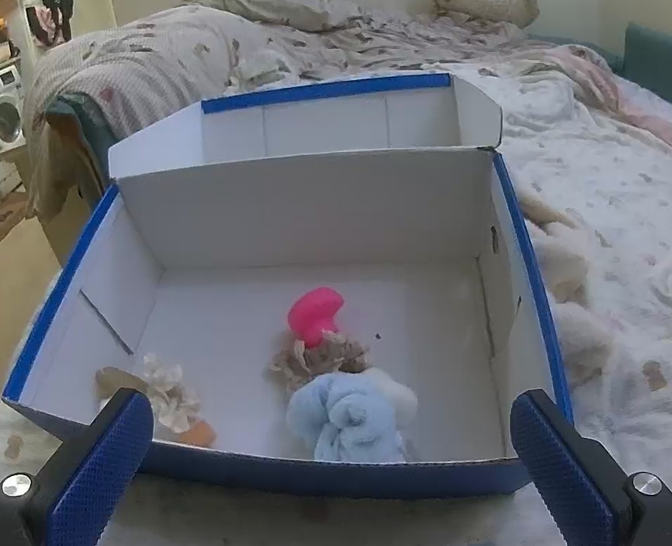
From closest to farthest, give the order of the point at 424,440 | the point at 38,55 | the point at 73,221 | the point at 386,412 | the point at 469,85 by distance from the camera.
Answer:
1. the point at 386,412
2. the point at 424,440
3. the point at 469,85
4. the point at 73,221
5. the point at 38,55

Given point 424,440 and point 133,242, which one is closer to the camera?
point 424,440

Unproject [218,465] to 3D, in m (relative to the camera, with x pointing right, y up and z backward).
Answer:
(-0.062, -0.102, -0.207)

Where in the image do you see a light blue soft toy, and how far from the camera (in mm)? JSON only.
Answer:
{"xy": [348, 415], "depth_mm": 234}

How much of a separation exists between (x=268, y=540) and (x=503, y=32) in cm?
162.8

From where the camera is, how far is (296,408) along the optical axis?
0.275 meters

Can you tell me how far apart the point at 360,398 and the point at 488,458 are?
0.118 m

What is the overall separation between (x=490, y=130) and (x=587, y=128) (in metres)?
0.651

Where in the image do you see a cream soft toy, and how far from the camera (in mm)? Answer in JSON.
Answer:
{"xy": [166, 391], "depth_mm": 312}

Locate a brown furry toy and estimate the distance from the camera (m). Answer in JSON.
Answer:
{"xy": [317, 356], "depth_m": 0.320}

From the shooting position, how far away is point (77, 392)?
28.7 cm

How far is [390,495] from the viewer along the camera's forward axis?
0.826 feet

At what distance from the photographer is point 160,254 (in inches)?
16.68

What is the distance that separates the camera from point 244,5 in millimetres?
1369

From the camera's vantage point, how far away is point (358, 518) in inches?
10.03

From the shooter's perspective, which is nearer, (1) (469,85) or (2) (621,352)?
(2) (621,352)

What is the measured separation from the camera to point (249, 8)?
4.497 feet

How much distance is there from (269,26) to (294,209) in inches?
53.59

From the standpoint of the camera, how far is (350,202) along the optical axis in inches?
14.10

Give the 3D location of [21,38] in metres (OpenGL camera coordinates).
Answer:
(-2.266, 1.684, -2.141)
